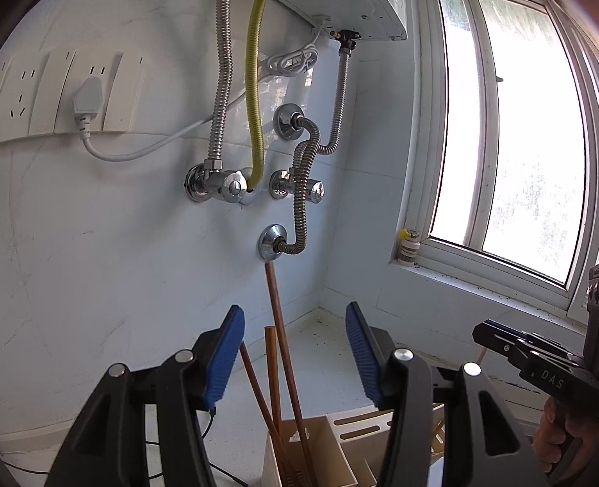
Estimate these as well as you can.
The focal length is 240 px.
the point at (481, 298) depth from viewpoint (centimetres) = 39
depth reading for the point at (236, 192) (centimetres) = 24
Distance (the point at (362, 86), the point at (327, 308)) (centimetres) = 58
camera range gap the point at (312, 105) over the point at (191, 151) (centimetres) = 14
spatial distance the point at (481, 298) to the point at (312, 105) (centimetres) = 51
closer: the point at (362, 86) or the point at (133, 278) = point at (133, 278)
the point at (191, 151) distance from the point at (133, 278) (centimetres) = 17
